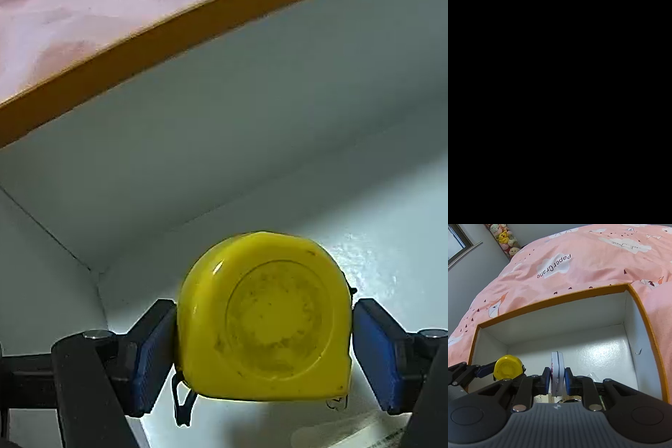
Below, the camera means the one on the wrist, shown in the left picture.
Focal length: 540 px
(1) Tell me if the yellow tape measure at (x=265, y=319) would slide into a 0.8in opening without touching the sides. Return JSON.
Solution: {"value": false}
